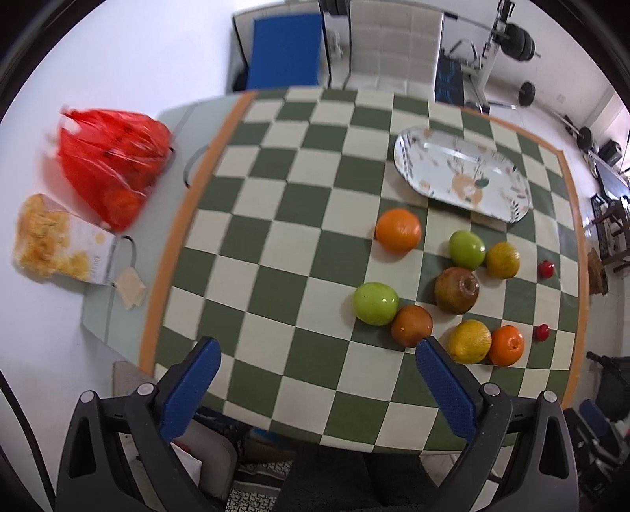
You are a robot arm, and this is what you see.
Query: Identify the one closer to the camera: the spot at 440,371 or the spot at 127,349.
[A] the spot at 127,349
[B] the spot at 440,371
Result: B
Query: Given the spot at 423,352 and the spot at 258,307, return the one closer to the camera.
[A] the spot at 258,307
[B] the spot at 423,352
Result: B
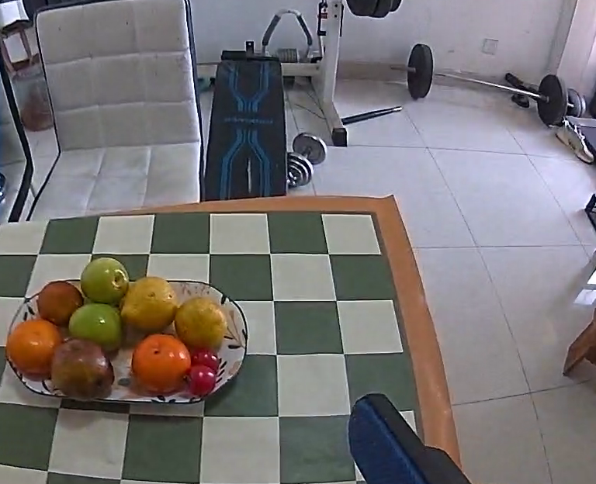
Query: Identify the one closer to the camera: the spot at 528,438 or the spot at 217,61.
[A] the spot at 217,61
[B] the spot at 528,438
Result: B
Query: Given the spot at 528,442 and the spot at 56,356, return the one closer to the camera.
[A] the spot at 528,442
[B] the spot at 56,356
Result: B
